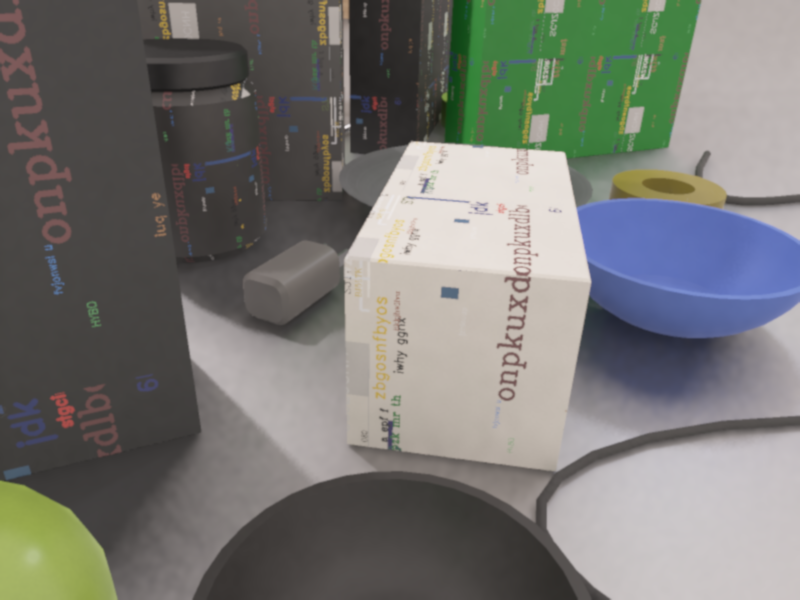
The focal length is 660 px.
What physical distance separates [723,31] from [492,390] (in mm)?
1474

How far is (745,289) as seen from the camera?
31.1cm

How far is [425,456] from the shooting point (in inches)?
8.62

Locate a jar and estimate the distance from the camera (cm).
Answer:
(207, 145), 31.3 cm

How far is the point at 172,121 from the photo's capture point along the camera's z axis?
303mm

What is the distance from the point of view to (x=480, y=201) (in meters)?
0.23

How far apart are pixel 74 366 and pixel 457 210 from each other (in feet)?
0.42

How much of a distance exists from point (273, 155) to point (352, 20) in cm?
13.8

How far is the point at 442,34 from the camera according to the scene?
1.904 ft

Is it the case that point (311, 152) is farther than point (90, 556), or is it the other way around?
point (311, 152)

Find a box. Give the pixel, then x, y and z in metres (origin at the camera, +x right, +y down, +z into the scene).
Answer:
[466, 307], at (0.019, 0.002, 0.190)

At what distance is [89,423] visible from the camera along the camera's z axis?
8.14 inches

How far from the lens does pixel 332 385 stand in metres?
0.25

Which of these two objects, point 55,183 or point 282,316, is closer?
point 55,183

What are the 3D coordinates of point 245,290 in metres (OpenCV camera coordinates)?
(-0.067, -0.004, 0.288)

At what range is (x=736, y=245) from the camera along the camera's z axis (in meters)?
0.33

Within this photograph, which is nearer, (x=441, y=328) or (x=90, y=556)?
(x=90, y=556)

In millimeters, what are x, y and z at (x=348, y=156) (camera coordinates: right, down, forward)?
(-40, -113, 518)

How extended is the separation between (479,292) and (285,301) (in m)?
0.12
